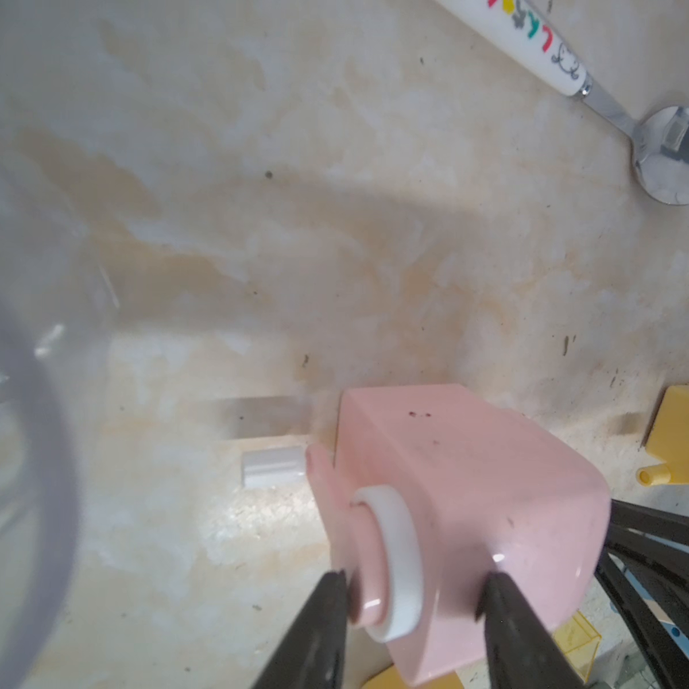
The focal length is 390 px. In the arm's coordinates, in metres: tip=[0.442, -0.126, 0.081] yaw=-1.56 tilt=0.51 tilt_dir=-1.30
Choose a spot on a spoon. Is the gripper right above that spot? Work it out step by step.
Spoon: at (680, 147)
Where the gripper would land: (398, 573)
Offset right in the picture ≈ 0.169 m
Offset up in the picture ≈ 0.103 m
Picture right, in the arm's axes = (cos(yaw), sin(yaw)) = (cos(-1.56), sin(-1.56)) = (0.011, -1.000)
Picture up, in the arm's axes = (-sin(yaw), cos(yaw)) = (1.000, 0.011)
Move = offset right · picture right + offset up · picture up = 0.169 · (0.011, -1.000) + 0.103 · (1.000, 0.011) = (0.105, -0.168) m
Target = tip + move = (0.442, -0.126) + (0.105, -0.168) = (0.547, -0.294) m
Distance to move = √(0.105² + (-0.168)²) = 0.198 m
Lined up (within 0.02 m)? 0.198 ≥ 0.02, so no
